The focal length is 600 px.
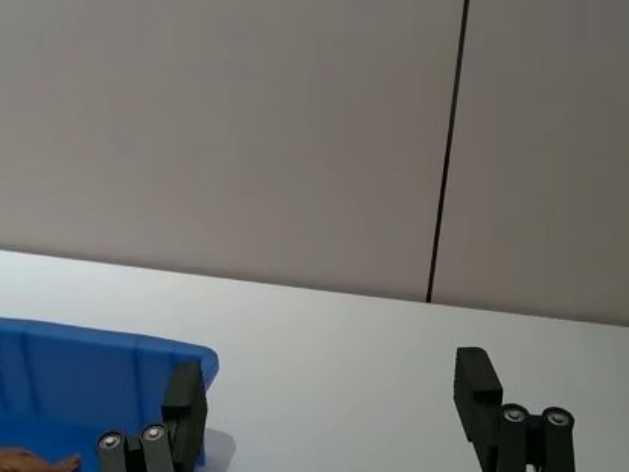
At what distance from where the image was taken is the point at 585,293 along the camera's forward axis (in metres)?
0.544

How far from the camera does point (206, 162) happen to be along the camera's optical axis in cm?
55.6

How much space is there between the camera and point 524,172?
509 millimetres

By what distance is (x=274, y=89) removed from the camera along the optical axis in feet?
1.694

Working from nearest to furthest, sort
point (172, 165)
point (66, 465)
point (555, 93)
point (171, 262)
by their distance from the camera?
point (66, 465)
point (555, 93)
point (172, 165)
point (171, 262)

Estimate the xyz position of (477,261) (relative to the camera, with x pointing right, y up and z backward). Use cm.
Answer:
(14.9, -2.3, -55.0)

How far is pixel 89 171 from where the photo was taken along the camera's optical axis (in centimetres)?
58.1

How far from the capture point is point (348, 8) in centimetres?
47.9

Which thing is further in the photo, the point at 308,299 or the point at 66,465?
the point at 308,299

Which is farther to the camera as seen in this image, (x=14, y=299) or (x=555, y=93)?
(x=14, y=299)

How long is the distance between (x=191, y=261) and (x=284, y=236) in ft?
0.334

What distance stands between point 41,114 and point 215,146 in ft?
0.566

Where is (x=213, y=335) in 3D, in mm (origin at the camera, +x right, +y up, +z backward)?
(-84, -83, -505)

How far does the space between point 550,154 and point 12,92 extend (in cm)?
49.0

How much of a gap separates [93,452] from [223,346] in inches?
5.53

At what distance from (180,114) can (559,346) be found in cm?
38.9

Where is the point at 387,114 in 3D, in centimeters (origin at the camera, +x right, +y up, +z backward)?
(6.2, 10.3, -50.9)

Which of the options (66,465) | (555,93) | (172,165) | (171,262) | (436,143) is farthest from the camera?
(171,262)

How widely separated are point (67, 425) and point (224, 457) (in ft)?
0.346

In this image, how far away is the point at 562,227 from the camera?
522 mm

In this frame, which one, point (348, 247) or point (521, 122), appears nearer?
point (521, 122)

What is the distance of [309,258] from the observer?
1.900 feet

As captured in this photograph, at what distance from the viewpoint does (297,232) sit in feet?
1.868
